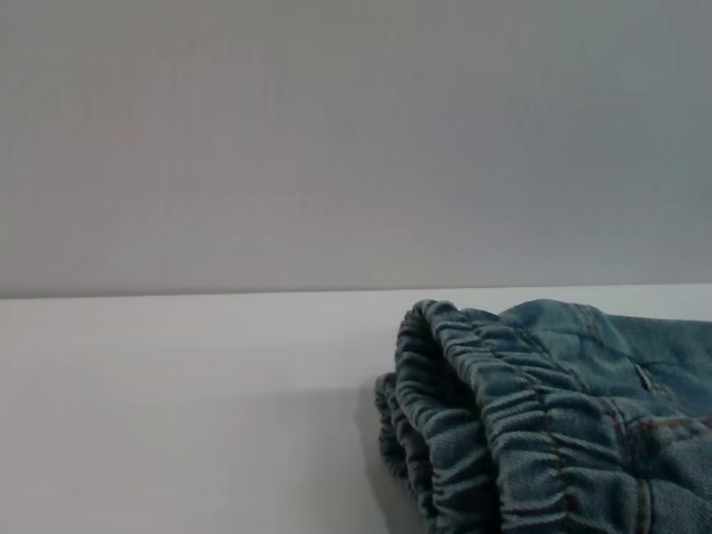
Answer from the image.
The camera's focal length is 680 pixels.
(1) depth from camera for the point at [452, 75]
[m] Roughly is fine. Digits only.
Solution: 0.31
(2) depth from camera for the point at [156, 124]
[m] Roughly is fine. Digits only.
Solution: 0.29
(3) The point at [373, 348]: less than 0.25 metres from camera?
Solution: No.
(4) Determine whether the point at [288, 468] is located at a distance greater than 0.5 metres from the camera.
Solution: No.
